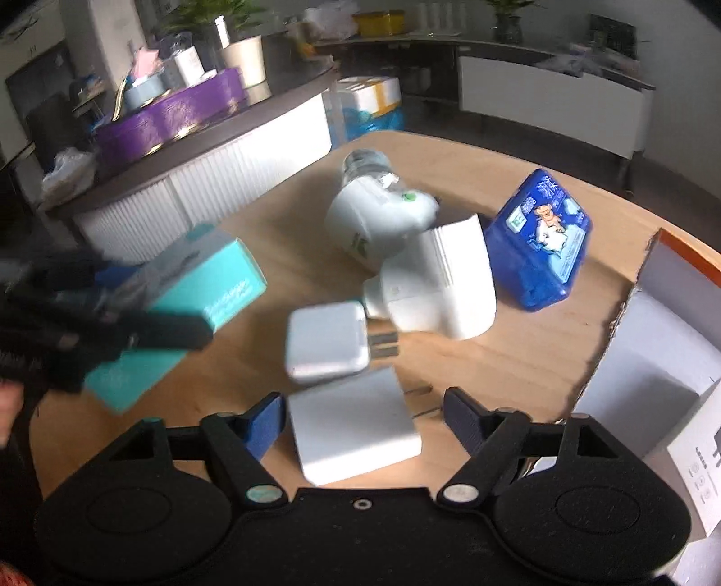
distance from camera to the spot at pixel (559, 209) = 17.4 centimeters.
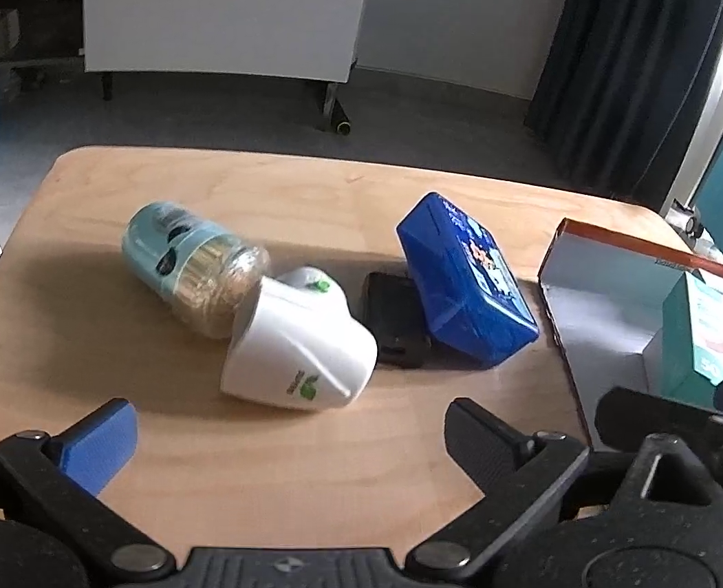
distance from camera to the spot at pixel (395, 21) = 139.9 centimeters.
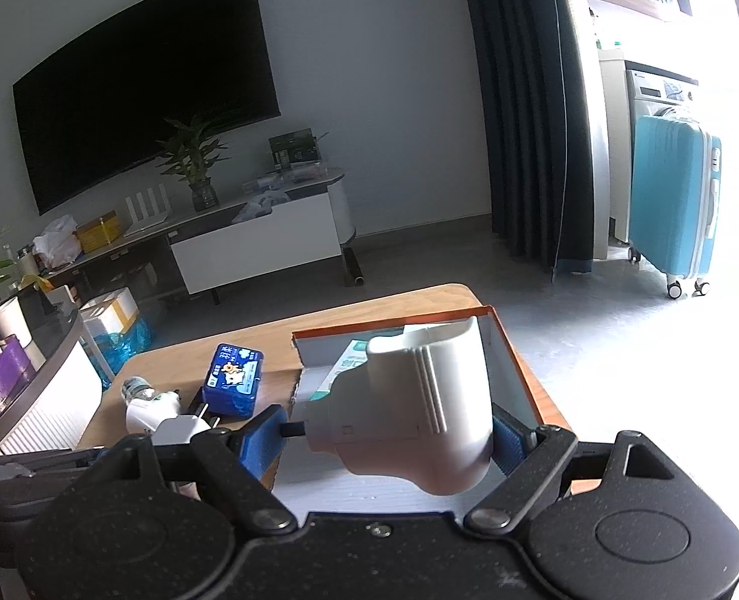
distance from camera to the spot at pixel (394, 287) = 139.5 centimeters.
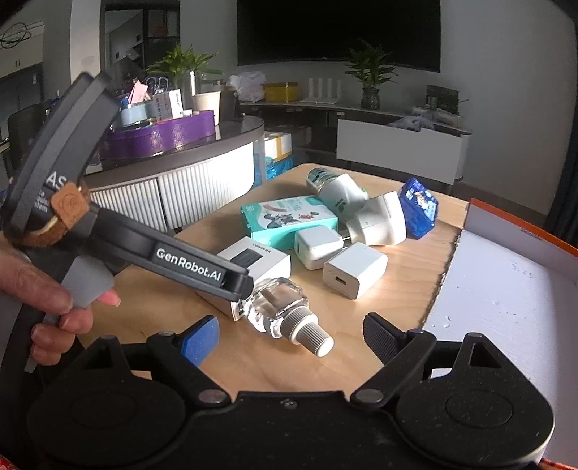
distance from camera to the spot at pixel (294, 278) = 26.1 centimeters.
